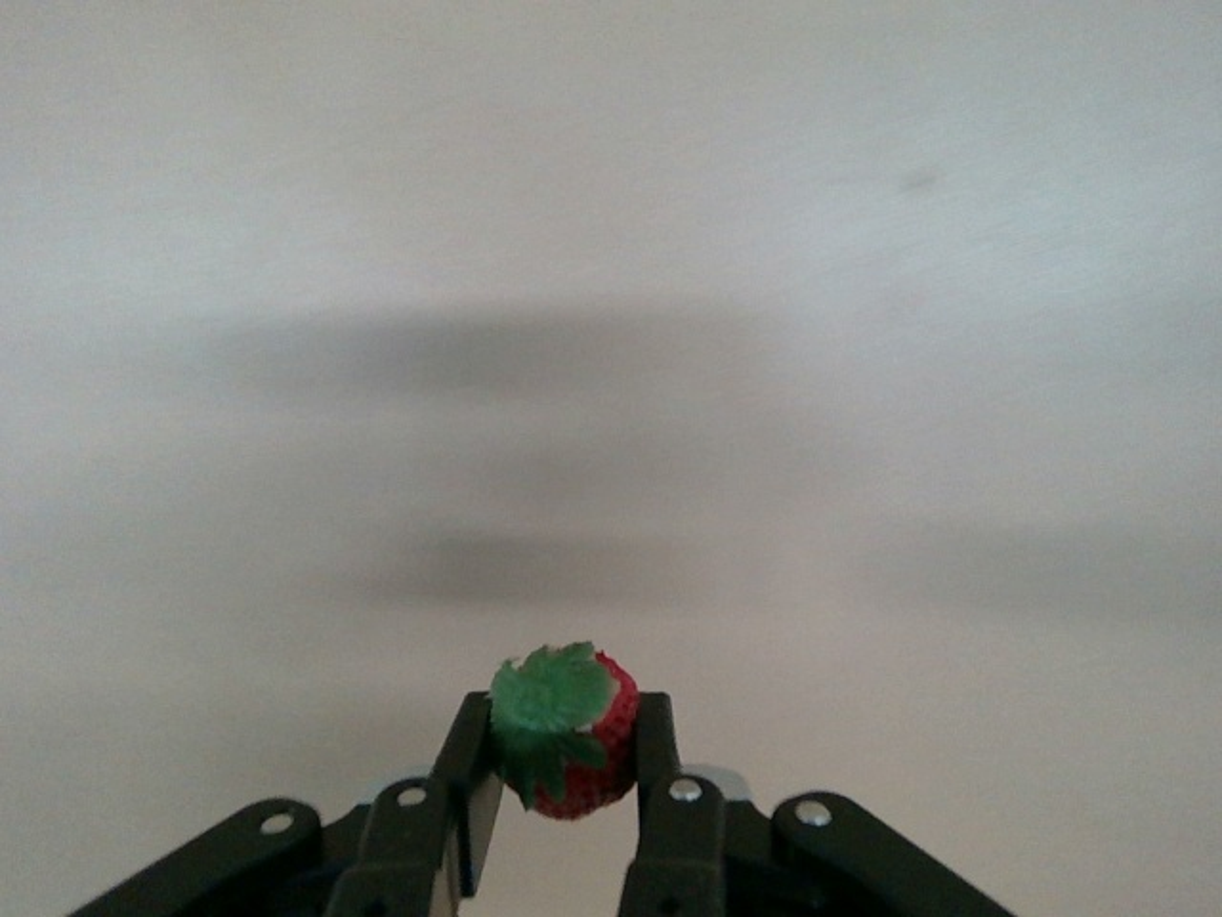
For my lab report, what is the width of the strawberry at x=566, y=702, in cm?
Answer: 2.7
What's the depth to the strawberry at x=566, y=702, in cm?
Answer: 13.9
